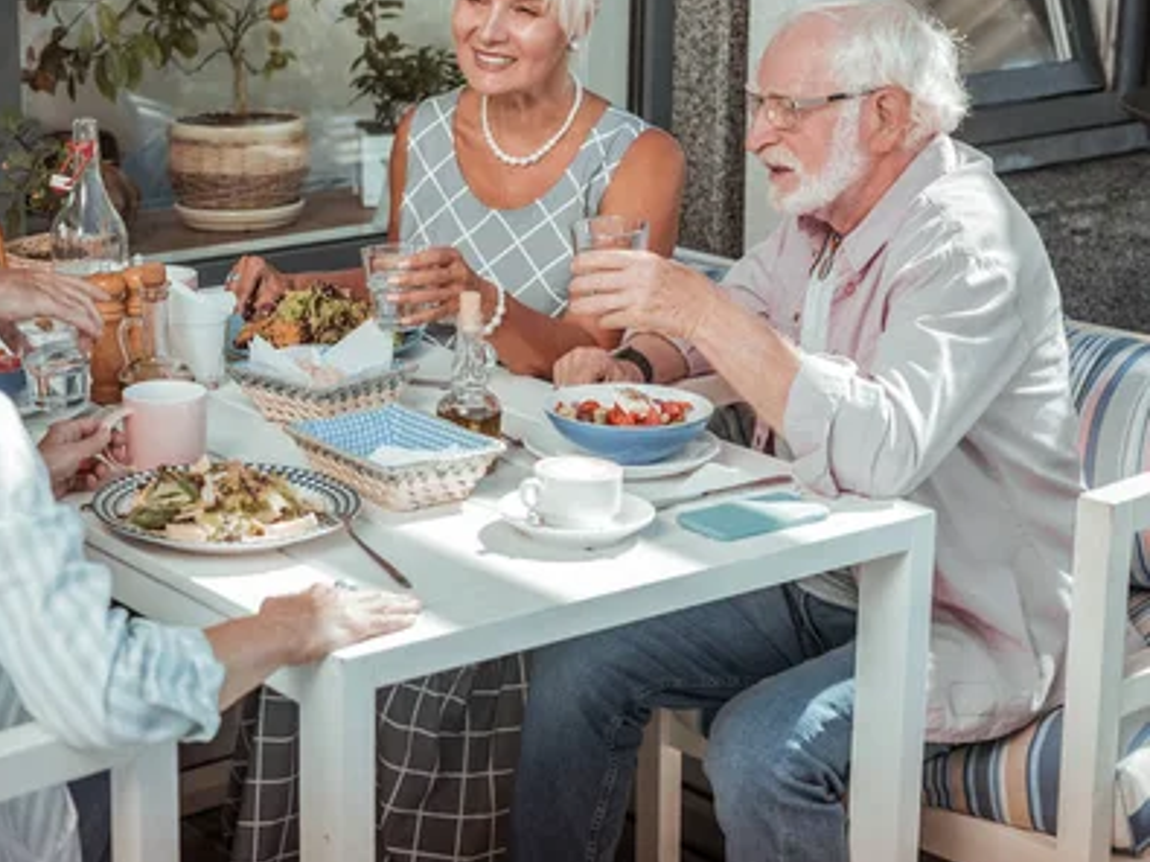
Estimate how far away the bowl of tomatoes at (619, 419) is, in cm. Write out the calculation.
Endpoints: (545, 414), (710, 420)
Actual span: about 17.4 cm
Apparent span = sqrt((710 - 545)^2 + (420 - 414)^2) = 165 px
Focal length: about 2260 px
Depth = focal length * actual span / apparent span = 2260 * 17.4 / 165 = 238.3 cm
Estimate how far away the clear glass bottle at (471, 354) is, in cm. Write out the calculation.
Endpoints: (469, 290), (469, 430)
Actual span: about 15.1 cm
Apparent span = 430 - 290 = 140 px
Depth = focal length * actual span / apparent span = 2260 * 15.1 / 140 = 243.8 cm
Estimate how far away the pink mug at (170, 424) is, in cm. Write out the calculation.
Endpoints: (156, 379), (155, 469)
Actual span: about 9.3 cm
Apparent span = sqrt((156 - 155)^2 + (469 - 379)^2) = 90 px
Depth = focal length * actual span / apparent span = 2260 * 9.3 / 90 = 233.5 cm
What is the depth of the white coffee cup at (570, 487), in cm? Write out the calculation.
Endpoints: (529, 485), (623, 485)
Actual span: about 8.6 cm
Apparent span = 623 - 529 = 94 px
Depth = focal length * actual span / apparent span = 2260 * 8.6 / 94 = 206.8 cm
